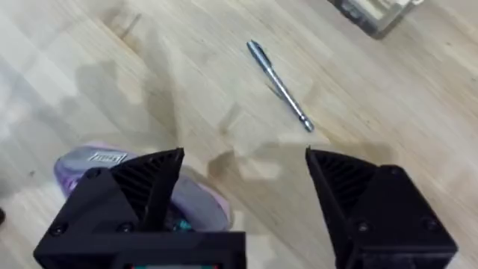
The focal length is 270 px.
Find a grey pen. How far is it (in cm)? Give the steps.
Position in the image: (280, 85)
Opposite edges: (249, 41), (309, 132)
Size in the image = √((309 - 249)² + (132 - 41)²) = 109 px
Actual size ≈ 14.4 cm
Distance = focal length × actual size / size in the image = 270 × 14.4 / 109 = 35.7 cm
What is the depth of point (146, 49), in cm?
38.3
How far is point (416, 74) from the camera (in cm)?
35.0
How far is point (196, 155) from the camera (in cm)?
36.7
